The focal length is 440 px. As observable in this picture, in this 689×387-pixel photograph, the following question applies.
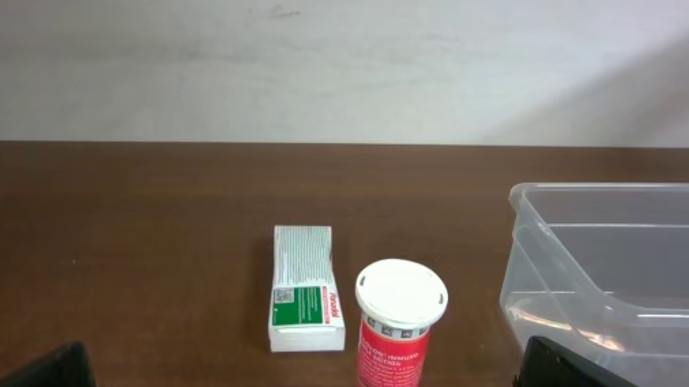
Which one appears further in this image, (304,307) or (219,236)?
(219,236)

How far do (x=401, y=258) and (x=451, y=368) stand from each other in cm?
12.3

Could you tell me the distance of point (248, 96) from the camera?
0.587 metres

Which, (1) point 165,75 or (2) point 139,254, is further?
(1) point 165,75

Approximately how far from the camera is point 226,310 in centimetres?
33.5

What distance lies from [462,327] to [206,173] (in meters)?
0.345

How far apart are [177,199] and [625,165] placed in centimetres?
56.8

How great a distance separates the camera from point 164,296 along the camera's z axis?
344mm

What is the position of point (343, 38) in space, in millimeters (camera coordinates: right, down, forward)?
(-2, -194, 563)

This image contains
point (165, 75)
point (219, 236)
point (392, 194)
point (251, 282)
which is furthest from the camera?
point (165, 75)

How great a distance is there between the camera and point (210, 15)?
538 millimetres

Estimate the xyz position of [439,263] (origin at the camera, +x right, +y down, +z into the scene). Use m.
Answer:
(0.084, 0.063, 0.401)

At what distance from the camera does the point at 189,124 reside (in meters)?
0.600

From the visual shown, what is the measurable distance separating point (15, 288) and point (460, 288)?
369 millimetres

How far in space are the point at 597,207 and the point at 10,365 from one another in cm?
42.2

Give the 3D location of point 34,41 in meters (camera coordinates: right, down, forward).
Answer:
(-0.395, -0.194, 0.535)

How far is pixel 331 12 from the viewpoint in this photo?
547mm

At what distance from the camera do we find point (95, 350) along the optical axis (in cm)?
29.2

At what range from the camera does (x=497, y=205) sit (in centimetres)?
49.9

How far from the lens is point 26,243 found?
39.1 centimetres

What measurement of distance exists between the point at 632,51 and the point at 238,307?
1.917 feet

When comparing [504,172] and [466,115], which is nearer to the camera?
[504,172]

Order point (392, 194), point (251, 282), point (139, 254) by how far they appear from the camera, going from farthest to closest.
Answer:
point (392, 194) > point (139, 254) > point (251, 282)
